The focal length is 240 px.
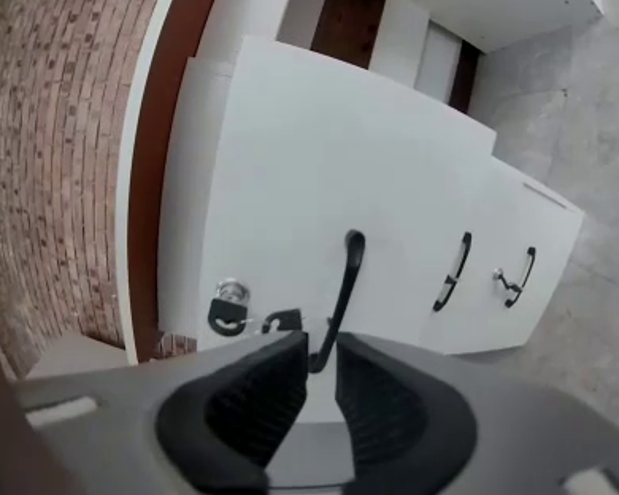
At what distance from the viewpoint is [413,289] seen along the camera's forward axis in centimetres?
17.4

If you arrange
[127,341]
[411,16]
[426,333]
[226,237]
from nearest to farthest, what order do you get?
[226,237] < [127,341] < [426,333] < [411,16]

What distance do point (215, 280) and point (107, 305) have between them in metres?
1.23

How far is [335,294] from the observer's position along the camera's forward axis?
16.3 centimetres

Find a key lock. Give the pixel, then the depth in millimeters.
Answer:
(227, 308), 148 millimeters

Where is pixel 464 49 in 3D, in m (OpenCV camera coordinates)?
(0.571, -0.708, 0.606)

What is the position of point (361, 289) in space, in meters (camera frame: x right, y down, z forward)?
(0.036, 0.030, 0.165)

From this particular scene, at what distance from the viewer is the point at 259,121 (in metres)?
0.12

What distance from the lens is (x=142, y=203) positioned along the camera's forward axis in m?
0.19

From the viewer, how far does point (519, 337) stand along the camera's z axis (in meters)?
0.43

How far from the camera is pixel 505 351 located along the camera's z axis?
502 millimetres

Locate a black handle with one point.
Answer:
(346, 284)

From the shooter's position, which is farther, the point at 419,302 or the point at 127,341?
the point at 127,341

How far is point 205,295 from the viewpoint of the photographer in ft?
0.50

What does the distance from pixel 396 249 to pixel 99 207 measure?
1.09 meters

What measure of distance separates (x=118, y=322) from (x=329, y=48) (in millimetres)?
1475

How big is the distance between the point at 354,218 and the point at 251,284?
0.254 feet

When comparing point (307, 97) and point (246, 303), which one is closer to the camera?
point (307, 97)

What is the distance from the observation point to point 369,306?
0.17 meters
